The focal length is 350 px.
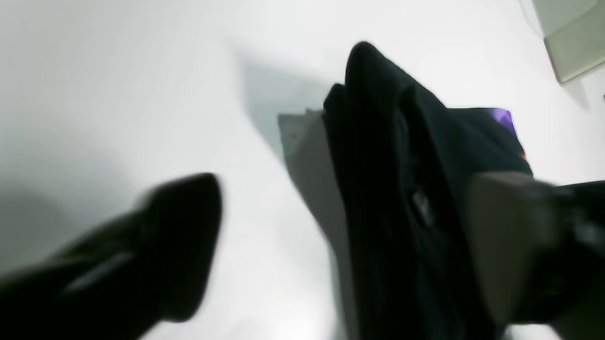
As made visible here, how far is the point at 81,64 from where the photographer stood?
186 millimetres

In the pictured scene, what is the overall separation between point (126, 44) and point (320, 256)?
0.498 feet

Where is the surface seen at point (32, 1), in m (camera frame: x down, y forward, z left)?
(-0.077, 0.187, 0.124)

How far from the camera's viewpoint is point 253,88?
226mm

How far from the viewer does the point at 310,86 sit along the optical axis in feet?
0.82

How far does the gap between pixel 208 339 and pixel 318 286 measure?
6.2 centimetres

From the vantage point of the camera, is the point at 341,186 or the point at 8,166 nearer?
the point at 8,166

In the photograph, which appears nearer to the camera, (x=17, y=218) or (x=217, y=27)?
(x=17, y=218)

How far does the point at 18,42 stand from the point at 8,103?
3.1cm

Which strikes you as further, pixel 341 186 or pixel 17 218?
pixel 341 186

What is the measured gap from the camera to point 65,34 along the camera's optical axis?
0.19m

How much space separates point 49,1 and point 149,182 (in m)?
0.10

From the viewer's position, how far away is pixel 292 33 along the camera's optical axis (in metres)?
0.26

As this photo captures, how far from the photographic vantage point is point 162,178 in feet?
0.60

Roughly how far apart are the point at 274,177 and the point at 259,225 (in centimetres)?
3.1

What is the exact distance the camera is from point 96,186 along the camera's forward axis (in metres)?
0.17

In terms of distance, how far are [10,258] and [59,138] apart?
5.4 cm

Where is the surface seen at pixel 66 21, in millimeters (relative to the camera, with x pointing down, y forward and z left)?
(-71, 190, 111)

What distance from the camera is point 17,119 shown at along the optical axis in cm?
16.5

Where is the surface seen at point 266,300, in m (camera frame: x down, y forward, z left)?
(0.068, 0.180, 0.018)

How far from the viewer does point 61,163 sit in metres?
0.17
